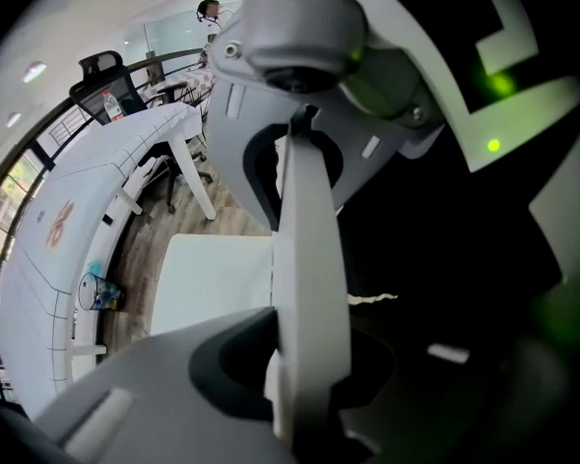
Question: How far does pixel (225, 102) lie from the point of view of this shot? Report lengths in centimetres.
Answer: 4.6cm

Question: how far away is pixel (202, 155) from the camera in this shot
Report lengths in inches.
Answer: 46.6in

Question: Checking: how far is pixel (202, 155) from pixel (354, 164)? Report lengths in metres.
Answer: 1.568m

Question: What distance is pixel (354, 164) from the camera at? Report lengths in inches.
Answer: 2.8in

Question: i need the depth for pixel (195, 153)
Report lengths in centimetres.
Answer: 121.4cm

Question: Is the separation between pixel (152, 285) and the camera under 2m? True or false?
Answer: true

